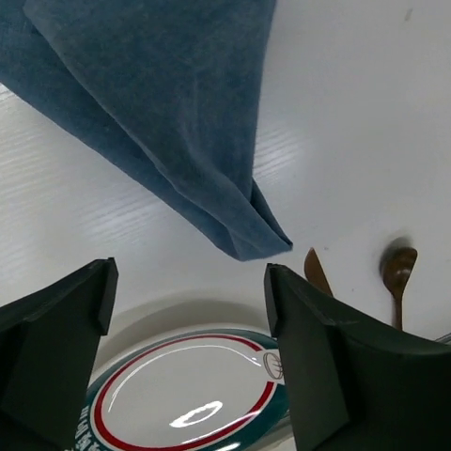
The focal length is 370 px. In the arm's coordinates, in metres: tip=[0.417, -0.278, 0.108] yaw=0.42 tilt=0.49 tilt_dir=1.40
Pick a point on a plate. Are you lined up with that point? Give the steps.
Plate: at (201, 389)
Where the gripper would land: (154, 196)
Offset right in the image ≈ 0.035 m
Offset up in the image ≈ -0.197 m
Image right, in the arm's axes = (cos(yaw), sin(yaw)) = (cos(0.42), sin(0.42)) = (0.913, 0.408)
Image up, in the arm's axes = (-sin(yaw), cos(yaw)) = (-0.408, 0.913)
Move = offset right × image right + offset up × image up = 0.035 × (0.913, 0.408) + (-0.197) × (-0.408, 0.913) = (0.112, -0.166) m
Goal = tip + move = (0.417, -0.278) + (0.112, -0.166) = (0.529, -0.444) m
Length of the move = √(0.112² + (-0.166)²) = 0.200 m
Lined up (within 0.02 m)? 0.200 ≥ 0.02, so no
